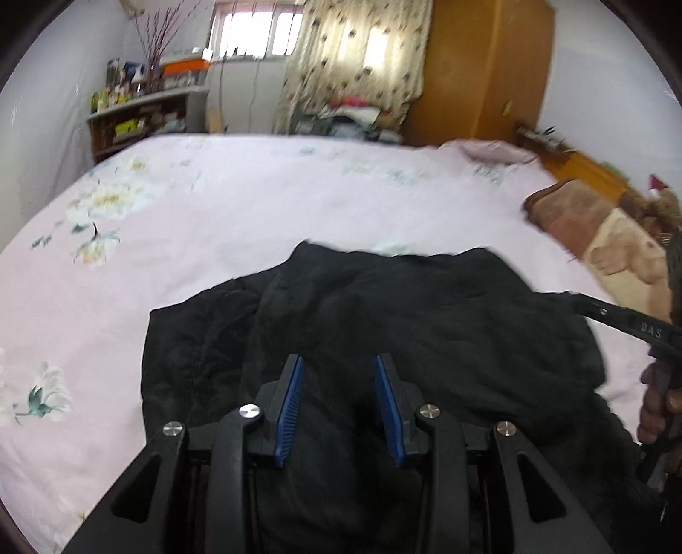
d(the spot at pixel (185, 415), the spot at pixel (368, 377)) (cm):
11
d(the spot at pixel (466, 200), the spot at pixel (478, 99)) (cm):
87
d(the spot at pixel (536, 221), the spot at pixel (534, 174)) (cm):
41
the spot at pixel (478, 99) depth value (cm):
91
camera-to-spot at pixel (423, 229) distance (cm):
44
